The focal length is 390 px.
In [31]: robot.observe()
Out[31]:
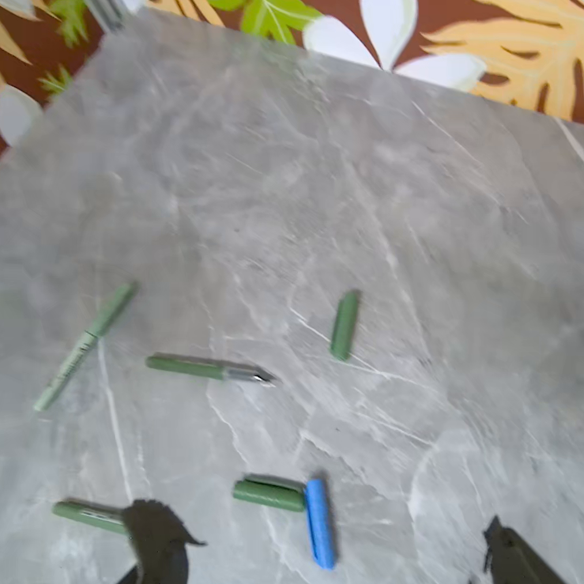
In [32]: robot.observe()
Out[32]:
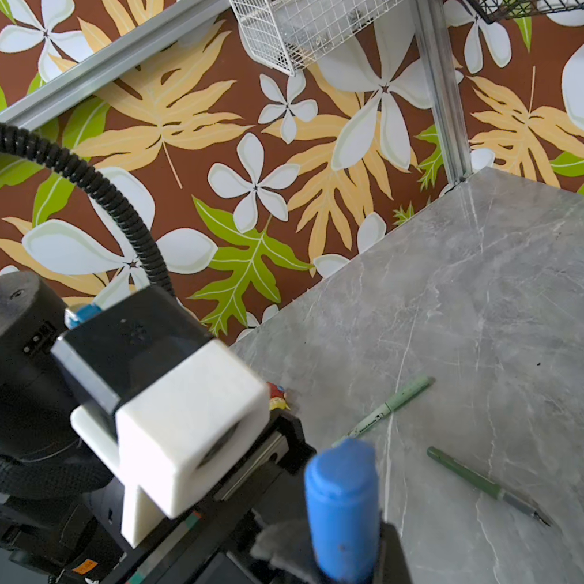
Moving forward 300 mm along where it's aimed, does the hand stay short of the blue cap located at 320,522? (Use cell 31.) No.
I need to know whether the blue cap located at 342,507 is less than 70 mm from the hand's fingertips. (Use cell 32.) Yes.
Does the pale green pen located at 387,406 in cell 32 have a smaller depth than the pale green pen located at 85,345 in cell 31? No.
